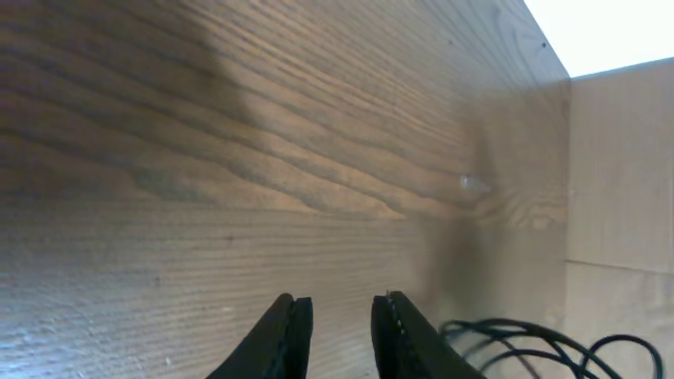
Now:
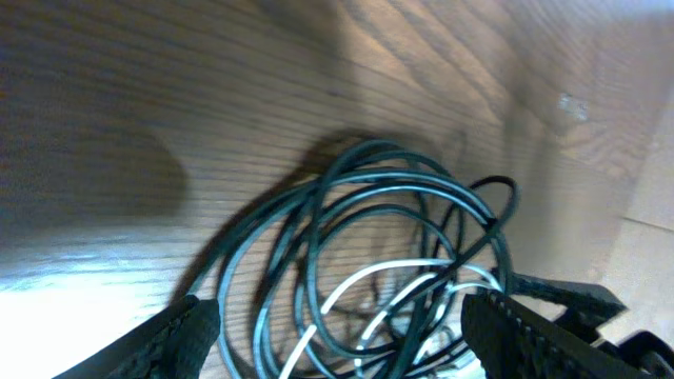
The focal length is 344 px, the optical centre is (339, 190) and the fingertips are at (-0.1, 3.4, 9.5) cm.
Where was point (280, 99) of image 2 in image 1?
[179, 256]
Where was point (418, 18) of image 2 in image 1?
[301, 159]
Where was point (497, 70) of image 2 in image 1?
[389, 176]
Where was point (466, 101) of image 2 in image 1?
[364, 209]
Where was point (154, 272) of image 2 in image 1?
out of view
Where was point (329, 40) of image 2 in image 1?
[219, 199]
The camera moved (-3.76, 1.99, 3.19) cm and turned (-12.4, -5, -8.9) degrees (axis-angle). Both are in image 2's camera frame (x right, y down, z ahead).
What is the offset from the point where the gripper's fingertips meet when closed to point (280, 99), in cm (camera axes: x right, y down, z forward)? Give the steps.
Match in image 1: (179, 256)
Lens distortion: small
Without the rotation = (179, 256) rotated by (12.4, 5, 8.9) degrees = (213, 158)
Disparity in x = 213 - 280 = -67 px
Pixels from centre = 213 - 339 = -126 px
Depth = (focal length × move right - pixels from centre × move ahead) / disparity = (344 × (-3.76) - (-126) × 3.19) / (-67) = (-1293.44 - (-401.94)) / (-67) = -891.5 / (-67) = 13.3 cm
Right of the camera = (x - centre x) × depth / focal length = (280 - 339) × 13.3 / 344 = -2.3 cm
Down from the camera = (y - centre y) × depth / focal length = (99 - 190) × 13.3 / 344 = -3.5 cm
Offset = (right, down, depth) - fingertips = (-2.3, -3.5, 13.3) - (-0.1, 3.4, 9.5) = (-2.2, -6.9, 3.8) cm
Would the fingertips close on that exact spot? no
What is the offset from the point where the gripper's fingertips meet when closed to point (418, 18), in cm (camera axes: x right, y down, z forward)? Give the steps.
Match in image 1: (301, 159)
Lens distortion: small
Without the rotation = (301, 159) rotated by (12.4, 5, 8.9) degrees = (342, 78)
Disparity in x = 342 - 418 = -76 px
Pixels from centre = 342 - 339 = 3 px
Depth = (focal length × move right - pixels from centre × move ahead) / disparity = (344 × (-3.76) - 3 × 3.19) / (-76) = (-1293.44 - 9.57) / (-76) = -1303.01 / (-76) = 17.1 cm
Right of the camera = (x - centre x) × depth / focal length = (418 - 339) × 17.1 / 344 = 3.9 cm
Down from the camera = (y - centre y) × depth / focal length = (18 - 190) × 17.1 / 344 = -8.6 cm
Offset = (right, down, depth) - fingertips = (3.9, -8.6, 17.1) - (-0.1, 3.4, 9.5) = (4.0, -12.0, 7.6) cm
Would the fingertips close on that exact spot? no
